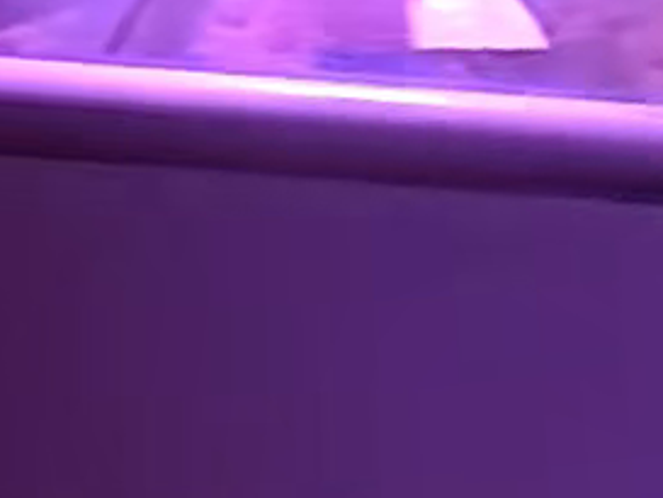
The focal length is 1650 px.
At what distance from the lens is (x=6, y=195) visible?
163.6cm

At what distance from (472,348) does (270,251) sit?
227 mm

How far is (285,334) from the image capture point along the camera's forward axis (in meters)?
1.700

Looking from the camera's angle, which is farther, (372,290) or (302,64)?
(302,64)

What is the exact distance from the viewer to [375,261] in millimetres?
1677

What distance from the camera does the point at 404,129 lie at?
165.5 centimetres

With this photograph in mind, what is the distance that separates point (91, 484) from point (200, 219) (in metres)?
0.287

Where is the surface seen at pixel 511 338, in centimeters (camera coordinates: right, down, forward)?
(18.2, 9.1, 166.7)

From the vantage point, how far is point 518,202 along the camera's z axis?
1.640 metres

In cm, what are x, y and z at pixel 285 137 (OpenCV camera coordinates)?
(-4.6, -11.2, 166.5)

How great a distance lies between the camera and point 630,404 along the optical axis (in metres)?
1.633

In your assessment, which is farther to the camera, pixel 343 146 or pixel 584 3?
pixel 584 3

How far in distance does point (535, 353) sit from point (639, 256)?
148 mm

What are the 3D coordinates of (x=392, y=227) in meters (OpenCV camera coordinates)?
(0.061, -0.022, 1.662)

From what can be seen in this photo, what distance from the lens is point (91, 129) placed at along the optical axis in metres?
1.645

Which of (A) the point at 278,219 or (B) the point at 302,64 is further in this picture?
(B) the point at 302,64

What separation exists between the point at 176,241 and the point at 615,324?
44.7 centimetres

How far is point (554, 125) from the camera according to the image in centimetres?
162.3

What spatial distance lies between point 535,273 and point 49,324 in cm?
48.5

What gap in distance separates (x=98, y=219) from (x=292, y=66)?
342mm

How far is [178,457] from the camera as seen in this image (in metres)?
1.704
